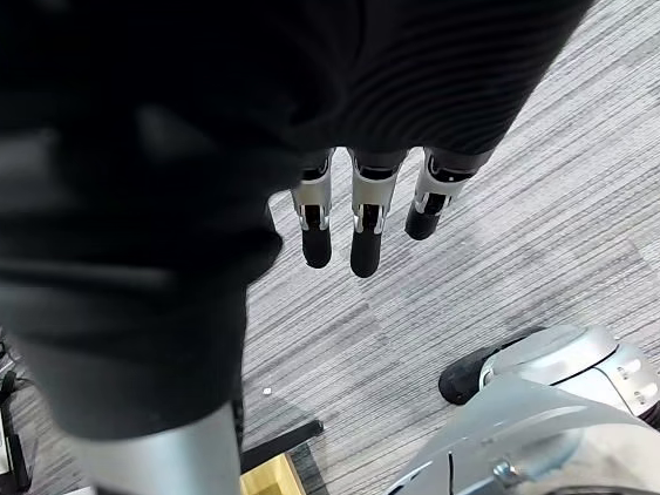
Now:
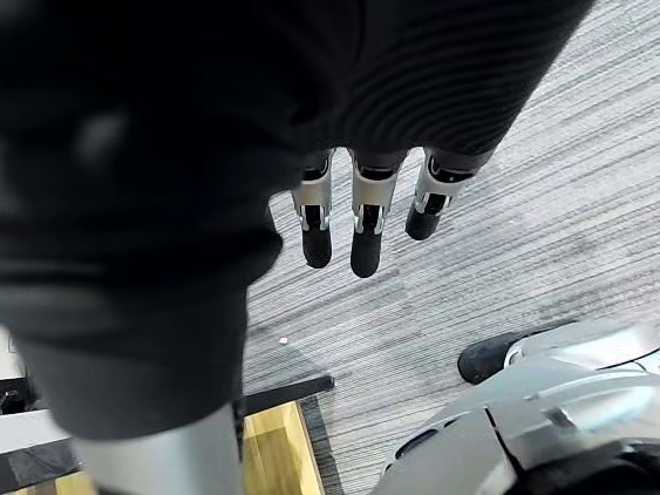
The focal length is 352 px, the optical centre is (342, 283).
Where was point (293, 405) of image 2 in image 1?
[283, 458]
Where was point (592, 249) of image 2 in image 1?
[541, 257]
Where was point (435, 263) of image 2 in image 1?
[401, 291]
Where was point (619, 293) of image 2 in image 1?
[575, 295]
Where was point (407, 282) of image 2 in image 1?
[378, 314]
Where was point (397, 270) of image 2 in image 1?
[367, 304]
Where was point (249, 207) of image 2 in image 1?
on the gripper
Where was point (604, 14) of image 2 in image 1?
hidden
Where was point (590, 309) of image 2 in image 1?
[551, 314]
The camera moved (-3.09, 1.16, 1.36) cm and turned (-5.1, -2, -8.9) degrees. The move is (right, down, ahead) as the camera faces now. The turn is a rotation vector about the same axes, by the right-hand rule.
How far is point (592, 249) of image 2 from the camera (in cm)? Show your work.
Match in image 1: (541, 257)
Lens distortion: small
Corrected for the turn = (541, 257) rotated by (5.1, 2, 8.9) degrees = (563, 258)
Disparity in x = 563 - 592 = -29 px
Pixels from centre = 563 - 342 = 221 px
Depth = (focal length * move right - pixels from centre * move ahead) / disparity = (352 * (-3.09) - 221 * 1.36) / (-29) = (-1087.68 - 300.56) / (-29) = -1388.24 / (-29) = 47.9 cm
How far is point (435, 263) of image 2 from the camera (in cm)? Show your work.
Match in image 1: (401, 291)
Lens distortion: small
Corrected for the turn = (401, 291) rotated by (5.1, 2, 8.9) degrees = (414, 270)
Disparity in x = 414 - 435 = -21 px
Pixels from centre = 414 - 342 = 72 px
Depth = (focal length * move right - pixels from centre * move ahead) / disparity = (352 * (-3.09) - 72 * 1.36) / (-21) = (-1087.68 - 97.92) / (-21) = -1185.6 / (-21) = 56.5 cm
